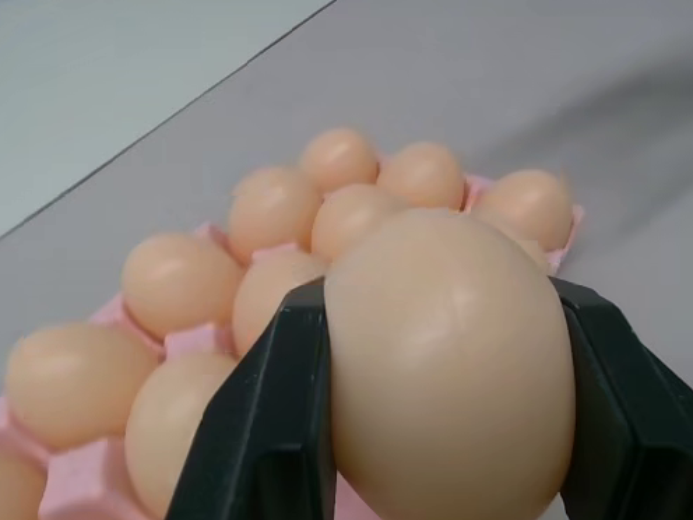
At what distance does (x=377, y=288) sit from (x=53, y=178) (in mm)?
327

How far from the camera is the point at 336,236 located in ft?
0.66

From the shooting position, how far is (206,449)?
0.06 m

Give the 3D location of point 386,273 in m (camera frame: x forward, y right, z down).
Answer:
(0.076, 0.006, 0.002)

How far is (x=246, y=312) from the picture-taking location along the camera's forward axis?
0.17m

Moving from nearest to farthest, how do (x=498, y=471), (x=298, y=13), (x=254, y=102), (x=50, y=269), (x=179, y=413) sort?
1. (x=498, y=471)
2. (x=179, y=413)
3. (x=50, y=269)
4. (x=254, y=102)
5. (x=298, y=13)

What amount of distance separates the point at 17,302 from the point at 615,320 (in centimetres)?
26.2

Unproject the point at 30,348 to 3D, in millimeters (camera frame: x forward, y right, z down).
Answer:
(168, -94, 27)

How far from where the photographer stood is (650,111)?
33.5 cm

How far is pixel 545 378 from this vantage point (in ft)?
0.22

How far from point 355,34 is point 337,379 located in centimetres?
46.5

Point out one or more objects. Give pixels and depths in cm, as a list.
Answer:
- smooth light orange-tan oval egg [447,376]: 6.7 cm

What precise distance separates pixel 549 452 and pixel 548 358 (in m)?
0.01

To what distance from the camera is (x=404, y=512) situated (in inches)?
2.81

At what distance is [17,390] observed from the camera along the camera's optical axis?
16.3cm

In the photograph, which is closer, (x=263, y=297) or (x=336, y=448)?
(x=336, y=448)

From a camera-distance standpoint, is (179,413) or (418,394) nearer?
(418,394)

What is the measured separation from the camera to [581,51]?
414mm
